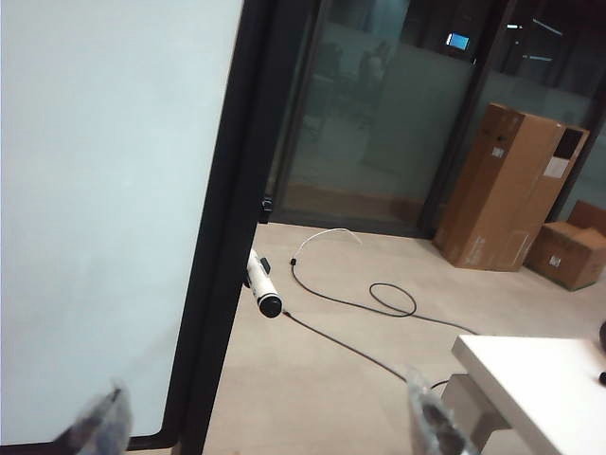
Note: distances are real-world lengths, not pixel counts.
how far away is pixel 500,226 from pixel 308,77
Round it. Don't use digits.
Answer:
one hundred thirty-nine centimetres
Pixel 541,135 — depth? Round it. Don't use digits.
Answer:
two hundred twenty-six centimetres
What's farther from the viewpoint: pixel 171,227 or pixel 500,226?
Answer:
pixel 500,226
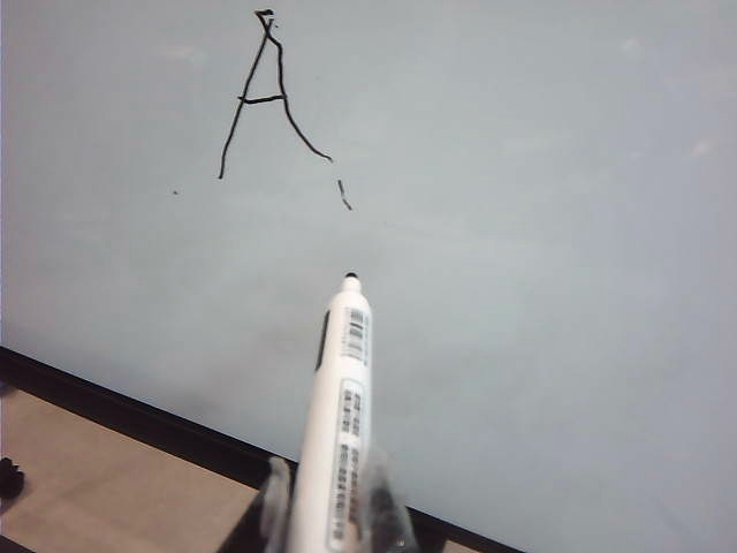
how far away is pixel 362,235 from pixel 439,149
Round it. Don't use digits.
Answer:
eight centimetres
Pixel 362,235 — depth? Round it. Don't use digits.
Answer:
thirty-four centimetres
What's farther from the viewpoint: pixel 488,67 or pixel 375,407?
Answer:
pixel 375,407
